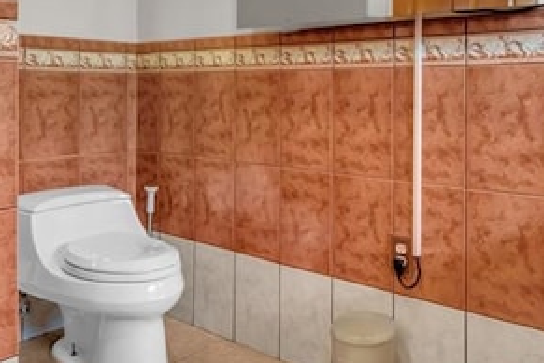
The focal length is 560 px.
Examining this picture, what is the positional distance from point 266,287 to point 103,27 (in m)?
1.39

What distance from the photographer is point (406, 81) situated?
1.79m

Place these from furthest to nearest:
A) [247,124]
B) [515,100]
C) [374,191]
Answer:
[247,124] > [374,191] > [515,100]

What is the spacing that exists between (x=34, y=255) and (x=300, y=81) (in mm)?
1148

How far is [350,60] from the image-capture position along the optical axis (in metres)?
1.91

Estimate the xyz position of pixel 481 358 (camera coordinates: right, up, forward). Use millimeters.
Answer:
(632, -515, 1748)

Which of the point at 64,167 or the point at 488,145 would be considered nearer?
the point at 488,145

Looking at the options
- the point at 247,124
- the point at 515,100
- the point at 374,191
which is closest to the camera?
the point at 515,100

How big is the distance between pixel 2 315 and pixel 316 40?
4.25 feet

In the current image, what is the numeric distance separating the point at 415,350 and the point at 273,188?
2.50 ft

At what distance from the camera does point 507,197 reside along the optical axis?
5.31 ft

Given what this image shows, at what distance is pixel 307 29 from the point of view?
2009 mm

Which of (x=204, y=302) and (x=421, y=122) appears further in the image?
(x=204, y=302)

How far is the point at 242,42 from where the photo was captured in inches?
88.2

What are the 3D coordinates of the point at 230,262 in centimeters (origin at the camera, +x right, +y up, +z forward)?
(-17, -32, 241)

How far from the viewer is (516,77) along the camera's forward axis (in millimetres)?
1558

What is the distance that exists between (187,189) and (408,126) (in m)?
1.13

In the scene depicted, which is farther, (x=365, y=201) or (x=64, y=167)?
(x=64, y=167)

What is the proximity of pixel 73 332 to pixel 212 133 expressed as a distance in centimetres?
93

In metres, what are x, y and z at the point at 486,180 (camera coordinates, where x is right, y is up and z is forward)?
(0.64, 0.01, 1.65)

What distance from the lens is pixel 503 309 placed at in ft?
5.51

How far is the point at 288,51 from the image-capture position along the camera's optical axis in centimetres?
209

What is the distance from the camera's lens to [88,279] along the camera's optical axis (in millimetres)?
1953
